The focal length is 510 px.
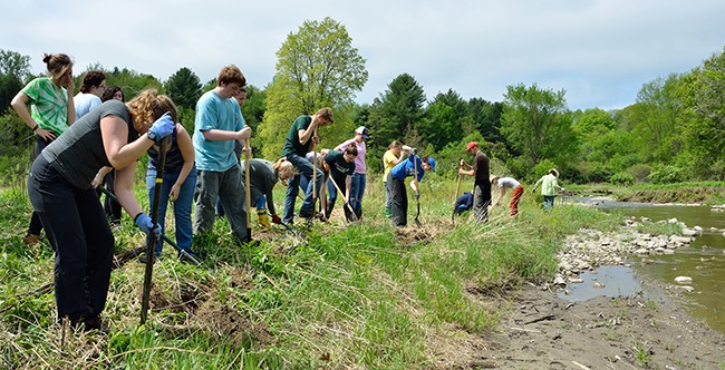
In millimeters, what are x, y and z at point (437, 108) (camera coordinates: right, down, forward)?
(7398, -7507, 50375)

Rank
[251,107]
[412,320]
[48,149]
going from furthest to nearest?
[251,107] → [412,320] → [48,149]

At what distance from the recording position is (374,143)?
41.8 meters

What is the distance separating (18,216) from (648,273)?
27.9ft

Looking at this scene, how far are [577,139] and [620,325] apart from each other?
46919 millimetres

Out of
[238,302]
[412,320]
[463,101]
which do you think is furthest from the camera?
[463,101]

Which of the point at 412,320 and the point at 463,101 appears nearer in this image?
the point at 412,320

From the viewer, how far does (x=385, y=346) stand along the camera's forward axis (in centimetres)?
372

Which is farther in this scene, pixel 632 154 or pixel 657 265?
pixel 632 154

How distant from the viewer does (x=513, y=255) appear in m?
7.34

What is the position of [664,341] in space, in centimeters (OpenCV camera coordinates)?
(282, 146, 479)

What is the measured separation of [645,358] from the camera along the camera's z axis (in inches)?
168

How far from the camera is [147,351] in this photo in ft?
9.24

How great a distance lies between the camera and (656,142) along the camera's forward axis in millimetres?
45781

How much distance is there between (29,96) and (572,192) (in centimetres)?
3649

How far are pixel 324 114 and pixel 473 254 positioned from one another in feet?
8.85

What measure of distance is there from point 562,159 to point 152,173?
45.6 metres

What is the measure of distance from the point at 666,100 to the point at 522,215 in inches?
1827

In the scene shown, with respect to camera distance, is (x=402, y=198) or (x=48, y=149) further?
(x=402, y=198)

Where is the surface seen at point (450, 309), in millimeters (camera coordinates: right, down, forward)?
(821, 1166, 4809)

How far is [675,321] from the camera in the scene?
5414 mm

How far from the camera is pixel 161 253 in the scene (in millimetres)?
3990

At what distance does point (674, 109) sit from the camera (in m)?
45.8
